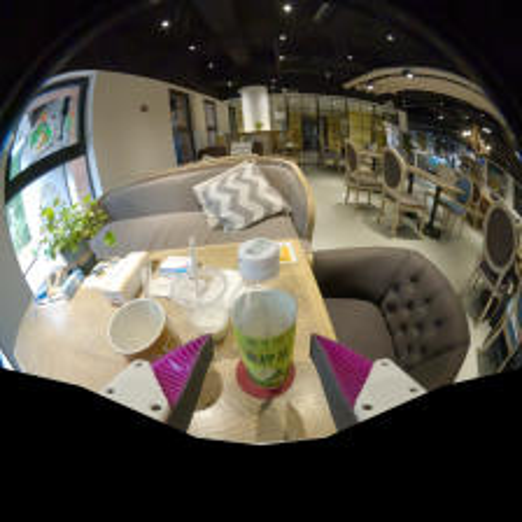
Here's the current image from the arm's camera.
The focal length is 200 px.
Q1. I need the width of the chevron-patterned cushion seen at <241, 199>. Report lengths in centimetres. Return JSON.
A1. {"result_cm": 34.4}

Q2. ok so the red coaster seen at <245, 383> and the tissue box seen at <122, 283>, which one is further away from the camera in this shot
Return JSON.
A2. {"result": "tissue box"}

